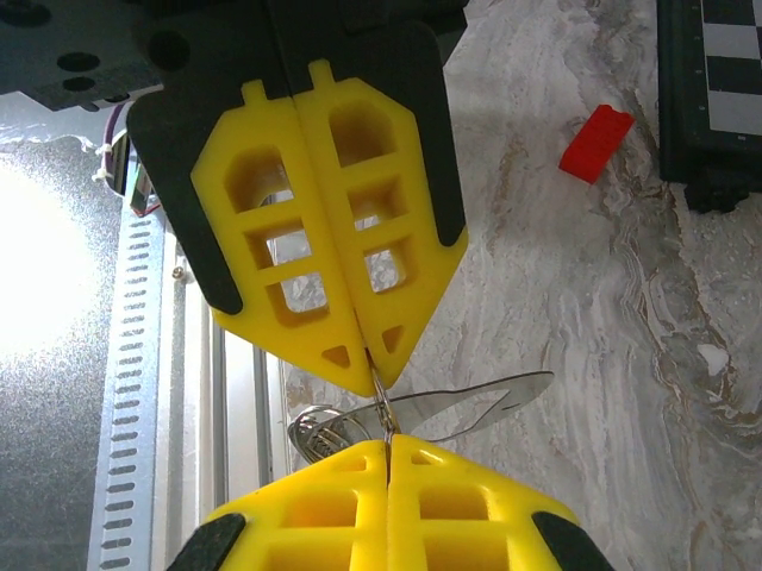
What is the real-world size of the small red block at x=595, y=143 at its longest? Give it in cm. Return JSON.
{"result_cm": 6.5}
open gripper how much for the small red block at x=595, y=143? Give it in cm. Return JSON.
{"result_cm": 3.3}
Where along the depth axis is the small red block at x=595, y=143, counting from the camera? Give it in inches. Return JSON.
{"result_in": 14.5}
